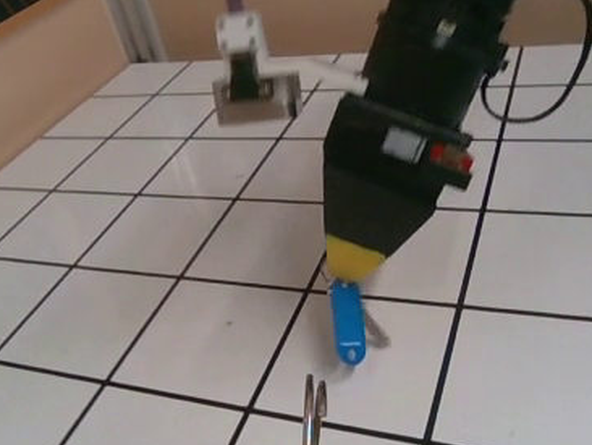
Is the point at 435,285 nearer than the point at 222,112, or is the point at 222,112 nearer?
the point at 222,112

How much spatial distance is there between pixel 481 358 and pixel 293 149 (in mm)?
295

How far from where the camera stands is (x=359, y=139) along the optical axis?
0.30 meters

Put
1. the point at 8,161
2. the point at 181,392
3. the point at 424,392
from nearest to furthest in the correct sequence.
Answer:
the point at 424,392, the point at 181,392, the point at 8,161

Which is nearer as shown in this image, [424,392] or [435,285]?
[424,392]

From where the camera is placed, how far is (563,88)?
1.908ft

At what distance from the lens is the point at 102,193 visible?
593mm

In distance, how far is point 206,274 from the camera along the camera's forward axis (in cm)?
46.1

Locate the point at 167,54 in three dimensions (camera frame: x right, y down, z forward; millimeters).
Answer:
(-185, -241, 937)

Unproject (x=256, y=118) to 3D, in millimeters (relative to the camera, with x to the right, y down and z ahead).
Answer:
(-19, -50, 317)

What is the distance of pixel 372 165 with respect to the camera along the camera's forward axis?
306 mm

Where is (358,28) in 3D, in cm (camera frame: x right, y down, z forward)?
(7.6, -23.7, 79.8)

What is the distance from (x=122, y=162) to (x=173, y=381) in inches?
12.23

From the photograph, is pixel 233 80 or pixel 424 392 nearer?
pixel 233 80

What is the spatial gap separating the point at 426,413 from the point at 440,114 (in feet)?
0.50

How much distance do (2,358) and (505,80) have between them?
19.52 inches

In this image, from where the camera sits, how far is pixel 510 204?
0.46m

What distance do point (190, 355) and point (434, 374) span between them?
0.15 metres

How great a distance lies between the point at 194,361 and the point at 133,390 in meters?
0.04

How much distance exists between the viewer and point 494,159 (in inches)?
20.10

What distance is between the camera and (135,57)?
928mm

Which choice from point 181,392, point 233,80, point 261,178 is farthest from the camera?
point 261,178

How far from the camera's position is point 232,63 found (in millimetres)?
308
